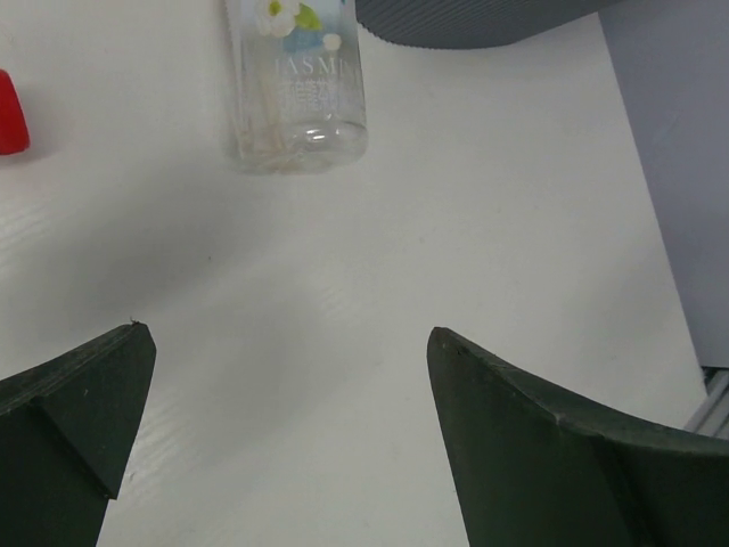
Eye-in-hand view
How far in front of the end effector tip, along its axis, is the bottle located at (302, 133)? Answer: Approx. 11.1 cm.
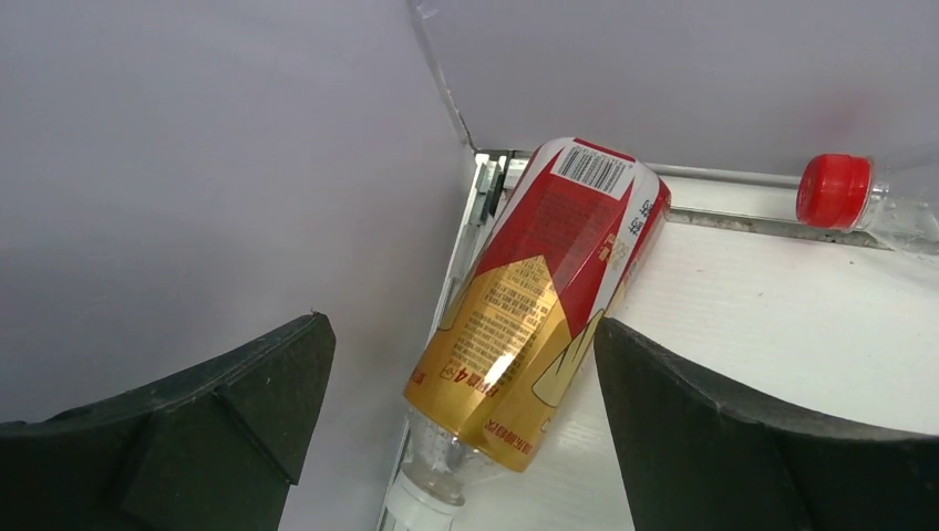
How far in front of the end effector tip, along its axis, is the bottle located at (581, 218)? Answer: Approx. 6.2 cm.
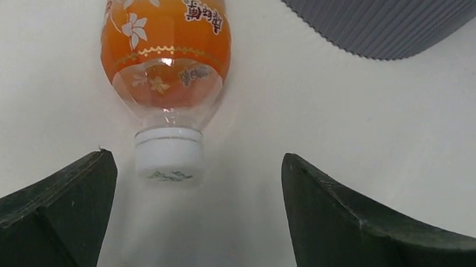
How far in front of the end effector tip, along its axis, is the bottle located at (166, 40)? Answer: Approx. 4.4 cm.
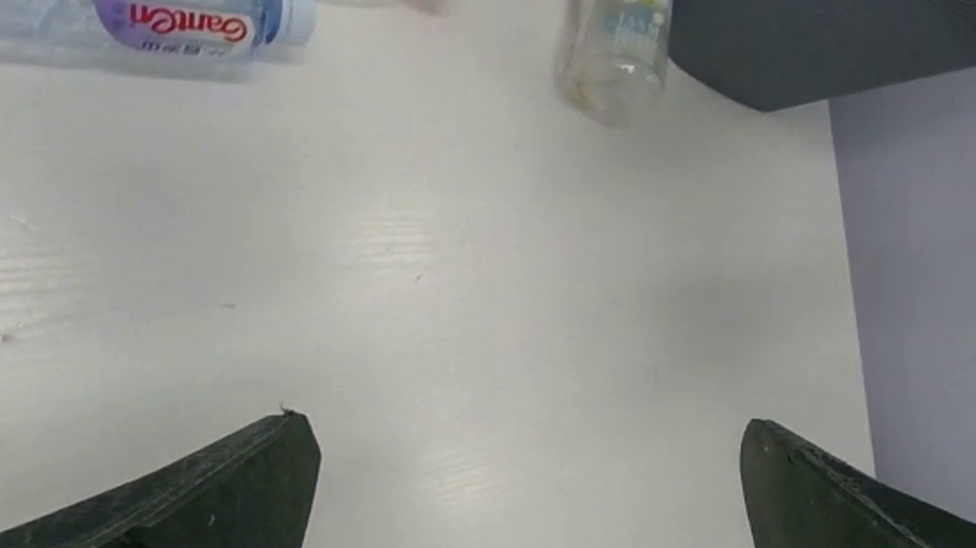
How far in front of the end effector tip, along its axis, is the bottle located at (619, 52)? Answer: Approx. 36.1 cm.
